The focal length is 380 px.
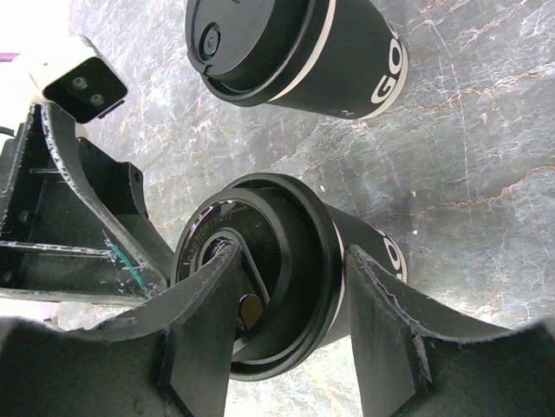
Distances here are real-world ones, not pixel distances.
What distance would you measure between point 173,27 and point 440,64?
0.35 meters

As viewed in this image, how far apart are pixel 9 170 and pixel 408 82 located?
23.2 centimetres

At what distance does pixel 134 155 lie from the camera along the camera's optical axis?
1.686 ft

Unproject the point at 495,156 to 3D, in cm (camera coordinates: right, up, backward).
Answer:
(11.9, 2.8, -19.8)

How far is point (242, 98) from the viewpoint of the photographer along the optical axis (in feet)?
0.59

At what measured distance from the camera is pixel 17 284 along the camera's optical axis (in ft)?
0.60

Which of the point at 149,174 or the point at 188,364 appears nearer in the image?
the point at 188,364

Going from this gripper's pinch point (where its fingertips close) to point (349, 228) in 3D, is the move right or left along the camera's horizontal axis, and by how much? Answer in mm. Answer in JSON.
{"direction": "right", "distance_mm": 29}

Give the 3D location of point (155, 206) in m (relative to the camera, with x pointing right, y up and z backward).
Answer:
(-0.149, 0.003, -0.466)

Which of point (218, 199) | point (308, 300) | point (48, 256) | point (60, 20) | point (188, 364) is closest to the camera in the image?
point (188, 364)

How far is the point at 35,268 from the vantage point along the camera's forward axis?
187 millimetres

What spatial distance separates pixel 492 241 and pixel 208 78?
0.18 metres

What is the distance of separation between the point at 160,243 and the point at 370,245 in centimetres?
13.8

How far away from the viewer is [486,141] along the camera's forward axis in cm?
20.1

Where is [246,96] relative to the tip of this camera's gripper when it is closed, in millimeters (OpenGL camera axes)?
(-20, 70, -28)

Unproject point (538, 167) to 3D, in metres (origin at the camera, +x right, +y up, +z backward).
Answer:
(0.133, 0.021, -0.183)

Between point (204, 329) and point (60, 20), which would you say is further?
point (60, 20)

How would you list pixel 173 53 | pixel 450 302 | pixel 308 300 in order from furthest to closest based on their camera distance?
1. pixel 173 53
2. pixel 450 302
3. pixel 308 300

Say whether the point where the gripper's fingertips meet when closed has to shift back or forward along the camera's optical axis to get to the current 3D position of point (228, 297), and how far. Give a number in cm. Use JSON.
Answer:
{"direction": "back", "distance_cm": 3.3}

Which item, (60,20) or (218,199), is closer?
(218,199)

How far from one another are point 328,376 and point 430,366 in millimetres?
242

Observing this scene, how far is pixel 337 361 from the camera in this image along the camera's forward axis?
0.874ft

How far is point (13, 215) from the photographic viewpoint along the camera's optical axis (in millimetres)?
185

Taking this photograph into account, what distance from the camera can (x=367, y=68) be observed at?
20.0cm

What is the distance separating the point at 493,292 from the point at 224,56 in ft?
0.60

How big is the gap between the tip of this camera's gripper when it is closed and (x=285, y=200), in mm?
21

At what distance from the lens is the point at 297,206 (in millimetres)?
153
